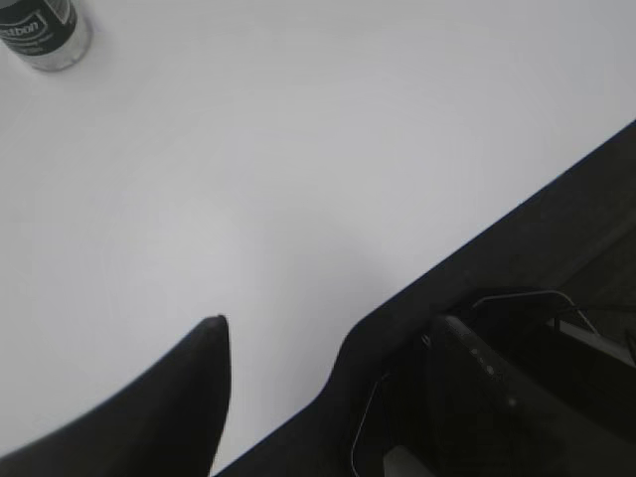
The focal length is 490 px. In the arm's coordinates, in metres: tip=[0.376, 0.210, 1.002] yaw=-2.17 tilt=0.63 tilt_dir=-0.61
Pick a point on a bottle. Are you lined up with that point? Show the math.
Bottle: at (45, 32)
Where the gripper would land, going straight down: (319, 350)
Offset right in the picture ≈ -0.197 m
Offset up in the picture ≈ 0.218 m
Picture right, in the arm's axes = (cos(yaw), sin(yaw)) = (cos(-2.17), sin(-2.17)) = (-0.564, -0.826)
Picture up, in the arm's axes = (-sin(yaw), cos(yaw)) = (0.826, -0.564)
Move = offset right * picture right + offset up * picture up = -0.197 * (-0.564, -0.826) + 0.218 * (0.826, -0.564) = (0.291, 0.040) m
New position = tip + move = (0.376, 0.210) + (0.291, 0.040) = (0.667, 0.250) m
Distance to move = sqrt(0.291^2 + 0.040^2) = 0.294 m
Lined up (within 0.02 m)? 0.294 >= 0.02, so no
